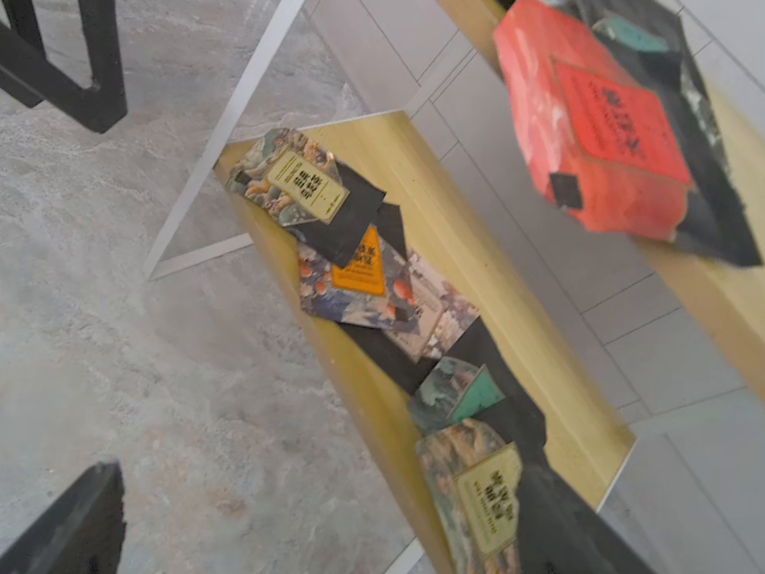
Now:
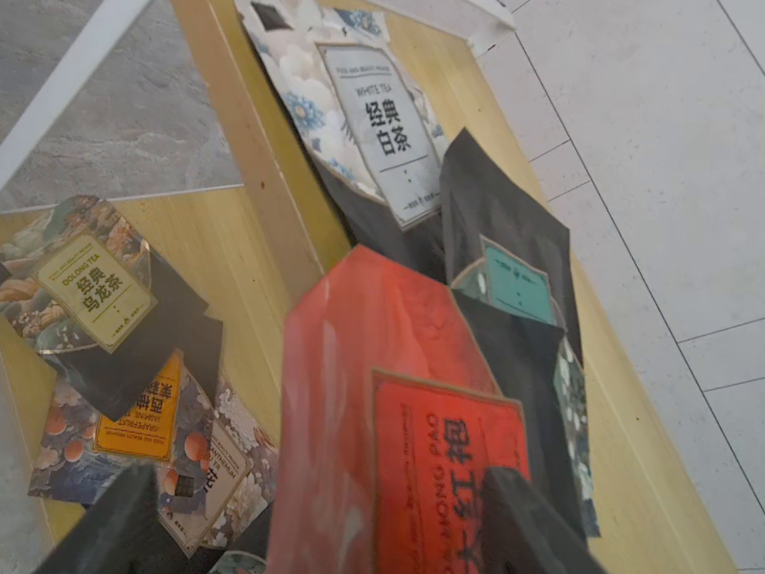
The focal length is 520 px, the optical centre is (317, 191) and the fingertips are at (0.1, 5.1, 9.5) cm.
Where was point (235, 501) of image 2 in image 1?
[441, 328]
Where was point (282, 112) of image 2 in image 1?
out of view
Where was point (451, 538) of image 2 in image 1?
[618, 135]
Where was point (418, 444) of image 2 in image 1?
[586, 94]
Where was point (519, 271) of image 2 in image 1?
[641, 35]
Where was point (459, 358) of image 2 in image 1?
[605, 63]
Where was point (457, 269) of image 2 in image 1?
[592, 22]
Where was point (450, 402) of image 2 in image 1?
[604, 80]
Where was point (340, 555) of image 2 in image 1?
[553, 123]
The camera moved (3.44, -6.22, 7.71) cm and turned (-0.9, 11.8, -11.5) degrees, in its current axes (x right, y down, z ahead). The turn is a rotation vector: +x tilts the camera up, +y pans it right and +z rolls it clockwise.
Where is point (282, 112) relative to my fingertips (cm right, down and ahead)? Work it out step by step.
In image 1: out of view, so can't triangulate
Depth ≈ 12.6 cm
Right of the camera = (x - centre x) * depth / focal length = (282 - 317) * 12.6 / 520 = -0.8 cm
Down from the camera = (y - centre y) * depth / focal length = (112 - 191) * 12.6 / 520 = -1.9 cm
From the fingertips = (right, down, depth) - fingertips = (-0.8, -1.9, 12.6) - (0.1, 5.1, 9.5) = (-0.9, -7.0, 3.1) cm
Is that point where the fingertips would close? no
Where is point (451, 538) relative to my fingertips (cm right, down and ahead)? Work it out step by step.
In image 1: (618, 135)
Lens distortion: small, but non-square pixels can throw off triangulation
Depth ≈ 9.3 cm
Right of the camera ≈ 2.4 cm
Down from the camera ≈ 5.8 cm
From the fingertips = (right, down, depth) - fingertips = (2.4, 5.8, 9.3) - (0.1, 5.1, 9.5) = (2.3, 0.7, -0.2) cm
Is that point where the fingertips would close? maybe
